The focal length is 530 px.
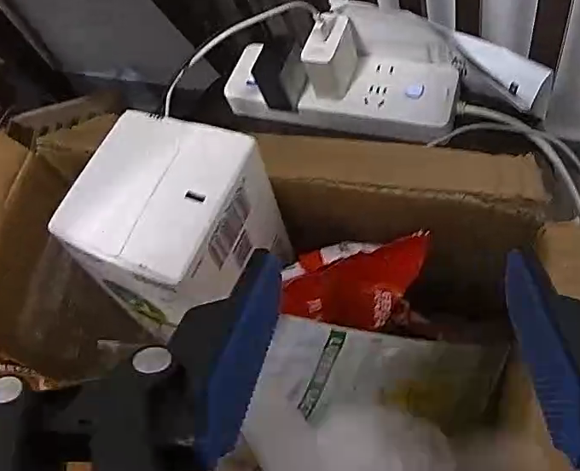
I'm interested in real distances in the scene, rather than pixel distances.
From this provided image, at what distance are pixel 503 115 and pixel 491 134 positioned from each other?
20 millimetres

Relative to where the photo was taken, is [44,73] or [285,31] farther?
[44,73]

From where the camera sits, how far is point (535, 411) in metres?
0.170

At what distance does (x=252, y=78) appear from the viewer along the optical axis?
1.581 ft

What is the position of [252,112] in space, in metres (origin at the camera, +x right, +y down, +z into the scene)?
(-0.037, -0.114, 0.488)

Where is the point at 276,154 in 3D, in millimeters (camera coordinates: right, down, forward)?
(-7, -39, 256)

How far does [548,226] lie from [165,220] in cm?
15.3

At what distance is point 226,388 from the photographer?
0.086 metres

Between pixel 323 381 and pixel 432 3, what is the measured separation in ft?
1.049

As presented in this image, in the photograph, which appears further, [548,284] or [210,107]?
[210,107]

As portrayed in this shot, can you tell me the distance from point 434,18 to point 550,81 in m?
0.115

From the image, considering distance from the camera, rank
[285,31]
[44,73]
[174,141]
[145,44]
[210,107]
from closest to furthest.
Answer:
[174,141] < [285,31] < [210,107] < [145,44] < [44,73]

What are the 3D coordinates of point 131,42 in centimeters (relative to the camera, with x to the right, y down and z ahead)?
(-32.0, -35.6, 94.0)

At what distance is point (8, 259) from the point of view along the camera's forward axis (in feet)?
0.984

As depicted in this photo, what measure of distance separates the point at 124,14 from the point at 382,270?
2.663ft

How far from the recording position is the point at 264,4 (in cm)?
45.8

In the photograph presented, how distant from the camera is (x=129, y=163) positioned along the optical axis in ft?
0.709

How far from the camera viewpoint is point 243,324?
98 mm

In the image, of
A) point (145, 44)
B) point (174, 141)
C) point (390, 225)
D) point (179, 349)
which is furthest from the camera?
point (145, 44)

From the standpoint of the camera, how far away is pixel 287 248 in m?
0.264

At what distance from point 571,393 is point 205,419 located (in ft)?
0.182

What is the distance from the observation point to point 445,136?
42.4 centimetres

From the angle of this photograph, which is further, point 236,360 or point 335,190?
point 335,190
